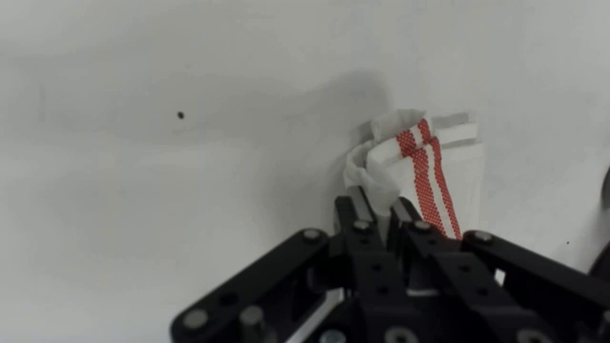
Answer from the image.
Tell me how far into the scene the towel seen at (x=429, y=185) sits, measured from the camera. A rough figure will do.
around 23 cm
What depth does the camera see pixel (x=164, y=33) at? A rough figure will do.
around 15 cm
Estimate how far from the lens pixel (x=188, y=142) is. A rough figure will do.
around 16 cm
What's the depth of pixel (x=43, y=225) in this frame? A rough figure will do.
around 14 cm
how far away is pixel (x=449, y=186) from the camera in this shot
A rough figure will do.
around 26 cm
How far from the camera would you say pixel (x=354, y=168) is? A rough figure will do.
around 19 cm
